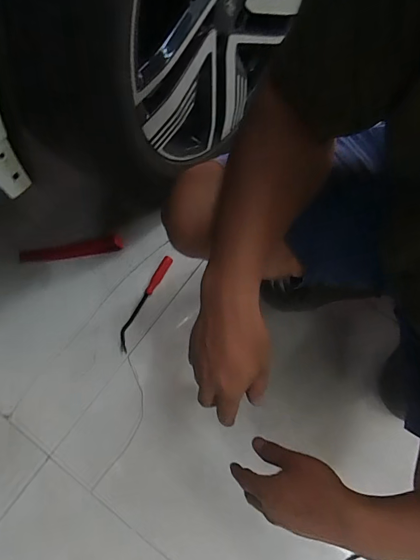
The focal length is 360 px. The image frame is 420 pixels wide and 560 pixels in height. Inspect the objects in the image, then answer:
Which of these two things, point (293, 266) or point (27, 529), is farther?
point (27, 529)

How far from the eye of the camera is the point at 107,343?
740 mm

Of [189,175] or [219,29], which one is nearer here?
[189,175]

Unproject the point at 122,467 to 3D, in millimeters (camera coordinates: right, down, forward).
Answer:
(-157, 334, 650)

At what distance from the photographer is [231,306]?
0.353 m

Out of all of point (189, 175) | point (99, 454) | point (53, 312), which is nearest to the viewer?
point (189, 175)

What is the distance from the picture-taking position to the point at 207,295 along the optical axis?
0.356 metres

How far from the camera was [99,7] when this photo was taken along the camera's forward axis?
1.464ft

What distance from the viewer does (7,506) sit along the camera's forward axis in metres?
0.630

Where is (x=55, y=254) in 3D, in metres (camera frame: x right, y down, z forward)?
(-0.341, -0.056, 0.802)

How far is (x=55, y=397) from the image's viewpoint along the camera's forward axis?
2.260 ft

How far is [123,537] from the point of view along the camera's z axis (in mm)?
611

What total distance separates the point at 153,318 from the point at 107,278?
13.9 centimetres

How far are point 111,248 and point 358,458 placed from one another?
0.644 metres

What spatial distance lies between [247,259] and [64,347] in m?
0.527

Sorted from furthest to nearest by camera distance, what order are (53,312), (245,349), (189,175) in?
(53,312) > (189,175) > (245,349)

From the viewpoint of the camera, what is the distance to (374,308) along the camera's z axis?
756mm

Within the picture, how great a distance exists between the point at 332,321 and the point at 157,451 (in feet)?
1.406

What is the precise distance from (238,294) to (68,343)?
1.664 ft

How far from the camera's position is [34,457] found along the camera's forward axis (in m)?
0.658

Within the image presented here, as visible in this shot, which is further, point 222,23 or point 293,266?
point 222,23

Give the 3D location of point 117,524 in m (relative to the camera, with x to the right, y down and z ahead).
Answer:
(-0.157, 0.413, 0.615)

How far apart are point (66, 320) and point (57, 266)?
127 millimetres
